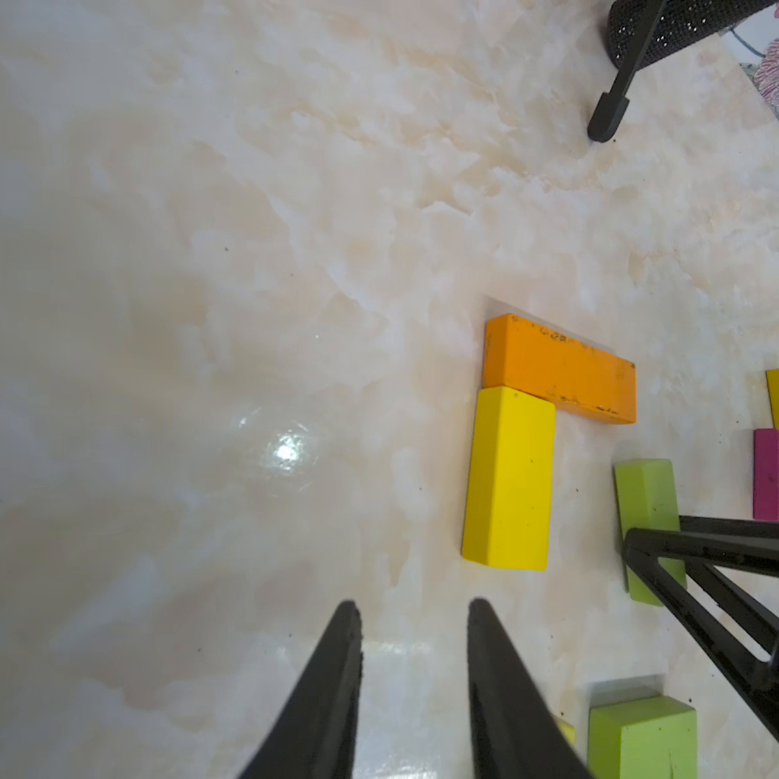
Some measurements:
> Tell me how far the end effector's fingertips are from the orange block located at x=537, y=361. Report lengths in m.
From the end effector fingertips to the orange block located at x=537, y=361 it is 0.110 m.
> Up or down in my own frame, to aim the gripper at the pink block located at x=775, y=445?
To aim directly at the pink block located at x=775, y=445, the end effector must shift, in its own frame, down.
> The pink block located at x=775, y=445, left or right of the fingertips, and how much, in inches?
With respect to the gripper tips, the lateral displacement of the pink block located at x=775, y=445 is 9.6 in to the right.
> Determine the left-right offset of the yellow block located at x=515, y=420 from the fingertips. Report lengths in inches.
The sideways correction needed to align the end effector with the yellow block located at x=515, y=420 is 1.4 in to the right.
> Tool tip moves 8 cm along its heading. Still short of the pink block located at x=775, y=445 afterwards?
Yes
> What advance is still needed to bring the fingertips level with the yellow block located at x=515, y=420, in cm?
Looking down the gripper's axis, the fingertips are behind the yellow block located at x=515, y=420 by 7.7 cm.
